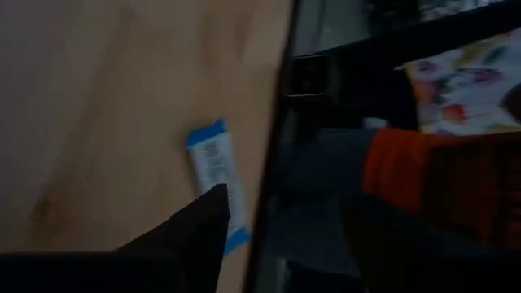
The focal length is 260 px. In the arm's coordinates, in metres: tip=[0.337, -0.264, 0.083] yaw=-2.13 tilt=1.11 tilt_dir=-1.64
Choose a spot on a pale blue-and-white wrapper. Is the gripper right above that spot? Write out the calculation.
Pale blue-and-white wrapper: at (208, 143)
Going straight down, the gripper lands at: (144, 188)
Offset right in the picture ~ 0.047 m
Offset up in the picture ~ 0.031 m
Picture right, in the arm's axes = (cos(yaw), sin(yaw)) = (cos(-2.13), sin(-2.13)) = (-0.531, -0.848)
Picture up, in the arm's axes = (-sin(yaw), cos(yaw)) = (0.848, -0.531)
Move = offset right * picture right + offset up * picture up = 0.047 * (-0.531, -0.848) + 0.031 * (0.848, -0.531) = (0.001, -0.056) m
Target = tip + move = (0.337, -0.264) + (0.001, -0.056) = (0.338, -0.320) m
Length of the move = sqrt(0.001**2 + (-0.056)**2) = 0.056 m
Lined up (within 0.02 m)? 0.056 >= 0.02, so no
